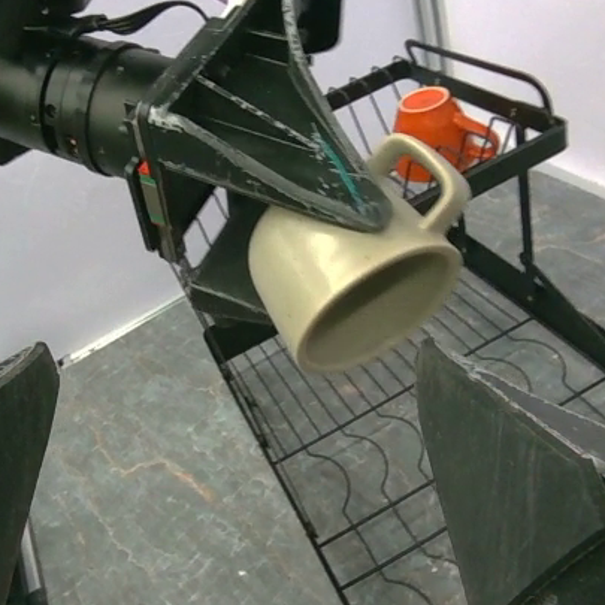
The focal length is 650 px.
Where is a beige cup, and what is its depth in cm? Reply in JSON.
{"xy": [356, 286], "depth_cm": 21.5}
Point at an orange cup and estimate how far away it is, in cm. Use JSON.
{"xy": [430, 118], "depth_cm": 47.9}
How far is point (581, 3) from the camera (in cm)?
65.5
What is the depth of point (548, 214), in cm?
72.5
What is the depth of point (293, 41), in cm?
23.5
